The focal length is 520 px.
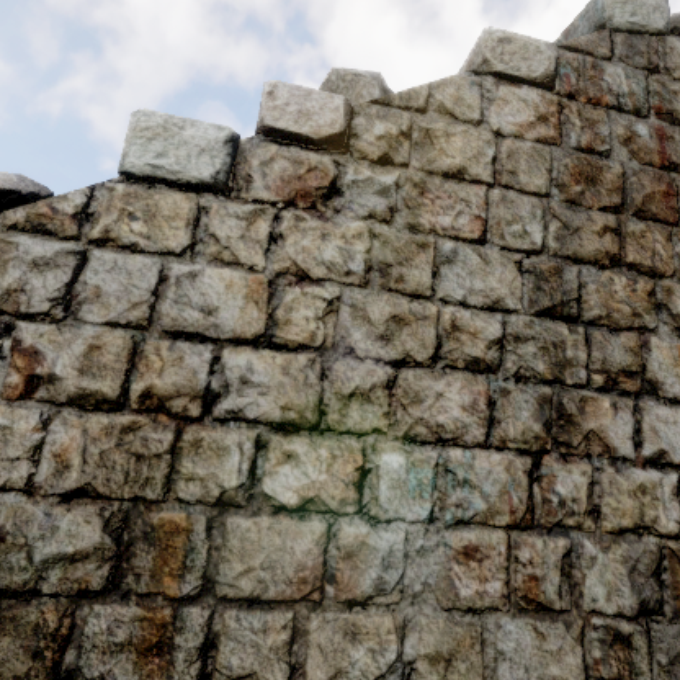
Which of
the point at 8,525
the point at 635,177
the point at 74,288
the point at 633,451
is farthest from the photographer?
the point at 635,177

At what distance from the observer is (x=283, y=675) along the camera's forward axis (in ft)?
10.0

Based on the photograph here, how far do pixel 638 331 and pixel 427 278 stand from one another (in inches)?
66.7

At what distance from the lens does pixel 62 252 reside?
10.4 feet

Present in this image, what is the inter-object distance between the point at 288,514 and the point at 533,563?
1.60 metres

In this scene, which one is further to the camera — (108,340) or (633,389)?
(633,389)

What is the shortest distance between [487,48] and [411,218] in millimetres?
1683

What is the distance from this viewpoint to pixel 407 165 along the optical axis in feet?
12.1

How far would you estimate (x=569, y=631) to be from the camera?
3378 millimetres

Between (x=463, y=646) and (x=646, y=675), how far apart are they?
4.05ft

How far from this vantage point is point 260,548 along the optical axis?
3.13 m

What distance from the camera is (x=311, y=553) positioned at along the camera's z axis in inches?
125

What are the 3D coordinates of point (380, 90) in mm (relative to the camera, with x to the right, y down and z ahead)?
(310, -1904, 3802)

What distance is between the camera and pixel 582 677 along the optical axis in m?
3.34

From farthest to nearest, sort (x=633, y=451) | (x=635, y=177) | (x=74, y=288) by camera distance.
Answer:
(x=635, y=177) > (x=633, y=451) > (x=74, y=288)

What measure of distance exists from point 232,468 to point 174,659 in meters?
0.98

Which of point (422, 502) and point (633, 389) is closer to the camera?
point (422, 502)

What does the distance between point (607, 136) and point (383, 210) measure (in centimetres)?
210

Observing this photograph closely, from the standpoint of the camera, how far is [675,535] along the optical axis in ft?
11.8

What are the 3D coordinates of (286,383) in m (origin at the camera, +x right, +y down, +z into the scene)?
(-0.32, 0.25, 3.29)

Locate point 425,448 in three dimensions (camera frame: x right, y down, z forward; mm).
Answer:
(557, 677, 3390)

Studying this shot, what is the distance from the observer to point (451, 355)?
11.6 feet

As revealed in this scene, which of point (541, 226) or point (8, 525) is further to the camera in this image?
point (541, 226)
